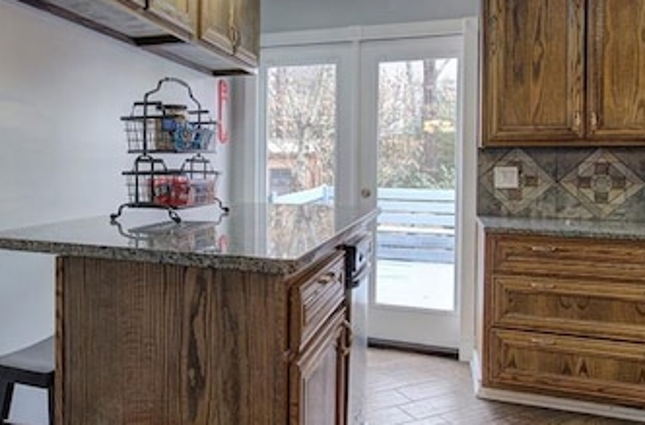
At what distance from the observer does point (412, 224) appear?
12.5 ft

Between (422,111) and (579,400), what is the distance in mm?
1844

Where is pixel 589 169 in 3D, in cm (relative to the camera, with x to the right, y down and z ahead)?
(152, -26, 346)

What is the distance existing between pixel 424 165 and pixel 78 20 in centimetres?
236

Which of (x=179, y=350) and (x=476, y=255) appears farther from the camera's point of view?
(x=476, y=255)

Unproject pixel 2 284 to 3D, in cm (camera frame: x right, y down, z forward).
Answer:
(-114, 26, 189)

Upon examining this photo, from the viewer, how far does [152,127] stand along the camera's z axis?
198cm

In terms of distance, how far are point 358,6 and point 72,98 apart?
2229mm

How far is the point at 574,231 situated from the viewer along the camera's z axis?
2945mm

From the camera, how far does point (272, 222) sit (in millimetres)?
1930

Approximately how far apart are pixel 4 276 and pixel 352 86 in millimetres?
2575

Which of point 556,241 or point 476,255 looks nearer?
point 556,241

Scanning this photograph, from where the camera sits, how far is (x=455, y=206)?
12.3 feet

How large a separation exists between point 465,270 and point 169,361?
2.64m

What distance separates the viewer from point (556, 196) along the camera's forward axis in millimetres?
3520

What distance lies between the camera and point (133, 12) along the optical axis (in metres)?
2.04

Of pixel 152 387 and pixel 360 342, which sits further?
pixel 360 342

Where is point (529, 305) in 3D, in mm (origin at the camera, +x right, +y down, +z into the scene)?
(1026, 459, 3053)

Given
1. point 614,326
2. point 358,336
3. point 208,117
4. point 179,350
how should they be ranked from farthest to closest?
point 208,117
point 614,326
point 358,336
point 179,350

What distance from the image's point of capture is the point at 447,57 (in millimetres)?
3677

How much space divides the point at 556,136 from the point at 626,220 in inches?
25.1

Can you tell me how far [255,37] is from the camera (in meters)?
3.37

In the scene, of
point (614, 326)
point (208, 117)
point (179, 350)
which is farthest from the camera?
point (208, 117)
